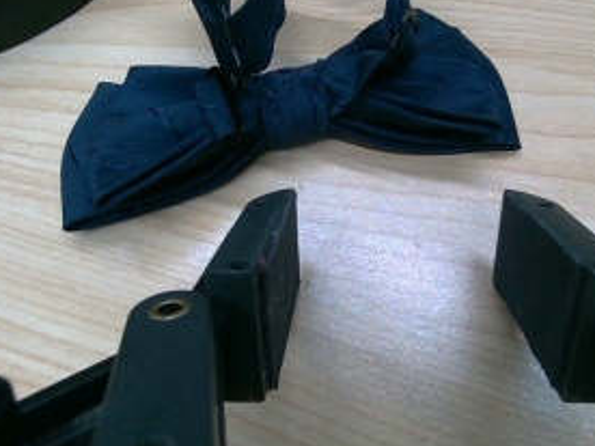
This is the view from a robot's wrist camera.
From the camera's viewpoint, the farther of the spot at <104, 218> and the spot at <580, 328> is the spot at <104, 218>.
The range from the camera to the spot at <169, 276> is 11.7 centimetres.
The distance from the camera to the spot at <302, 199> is 12.3 centimetres.
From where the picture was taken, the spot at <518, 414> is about 9.3 centimetres away.
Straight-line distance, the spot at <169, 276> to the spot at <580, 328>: 8.9 centimetres.
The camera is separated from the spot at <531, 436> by 9.1 centimetres.
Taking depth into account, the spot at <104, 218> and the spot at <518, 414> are 10.6 centimetres apart.
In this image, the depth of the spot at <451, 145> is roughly 12.2 centimetres.
